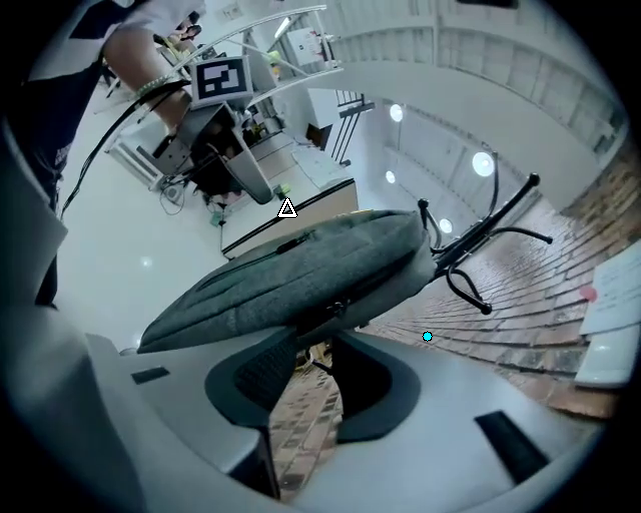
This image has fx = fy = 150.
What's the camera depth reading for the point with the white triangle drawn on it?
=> The camera is 1.64 m from the point with the white triangle drawn on it.
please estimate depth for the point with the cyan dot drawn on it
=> Roughly 0.66 m.
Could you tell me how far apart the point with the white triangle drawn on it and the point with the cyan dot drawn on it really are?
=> ~1.66 m
